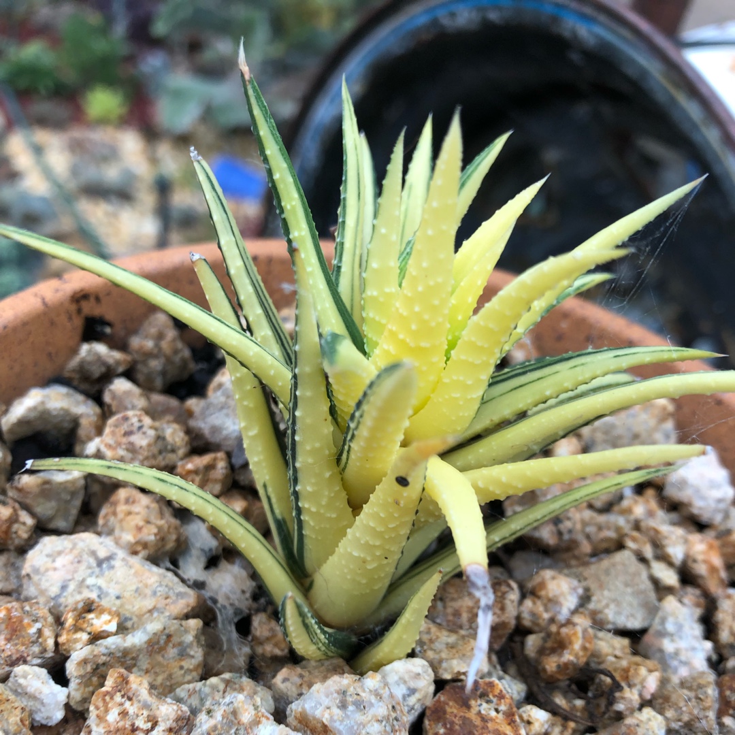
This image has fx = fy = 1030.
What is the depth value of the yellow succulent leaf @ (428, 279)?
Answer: 114 millimetres
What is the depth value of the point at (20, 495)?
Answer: 145 millimetres
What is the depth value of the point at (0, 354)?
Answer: 154 millimetres
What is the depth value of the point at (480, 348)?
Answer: 116 millimetres
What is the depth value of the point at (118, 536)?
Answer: 142 millimetres
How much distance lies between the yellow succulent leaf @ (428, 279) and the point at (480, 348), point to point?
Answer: 10 millimetres
